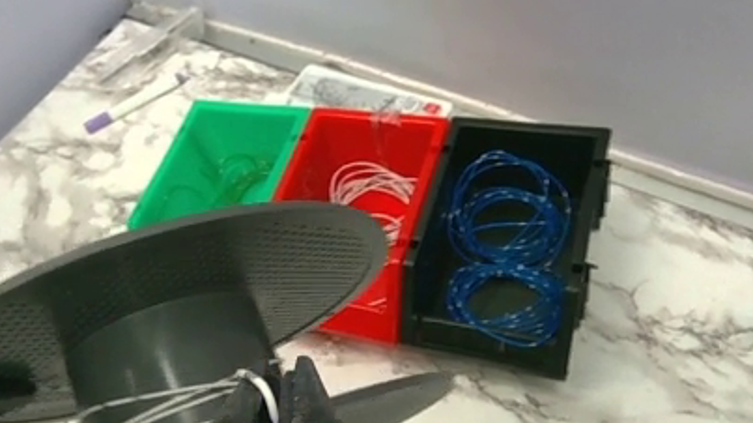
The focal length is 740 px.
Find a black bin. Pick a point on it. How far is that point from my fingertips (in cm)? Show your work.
Where the fingertips would meet: at (288, 371), depth ≈ 14.9 cm
Black bin: at (570, 152), depth ≈ 54.6 cm
Forward = object depth − fingertip depth = 54.6 − 14.9 = 39.7 cm
Right of the fingertips ≈ 19.5 cm
Down from the fingertips ≈ -11.1 cm
Straight-line distance = √(forward² + right² + down²) = √(39.7² + 19.5² + (-11.1)²) = 45.6 cm
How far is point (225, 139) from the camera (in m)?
0.685
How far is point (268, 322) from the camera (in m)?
0.312
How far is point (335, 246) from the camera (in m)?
0.272
